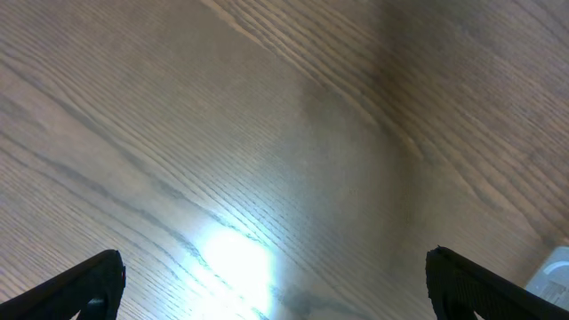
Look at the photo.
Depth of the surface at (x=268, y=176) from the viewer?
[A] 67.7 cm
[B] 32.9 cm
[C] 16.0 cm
[B] 32.9 cm
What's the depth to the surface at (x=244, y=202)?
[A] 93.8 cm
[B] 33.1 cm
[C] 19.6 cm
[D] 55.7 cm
[B] 33.1 cm
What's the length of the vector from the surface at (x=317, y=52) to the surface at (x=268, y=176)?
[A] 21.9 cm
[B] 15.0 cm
[B] 15.0 cm
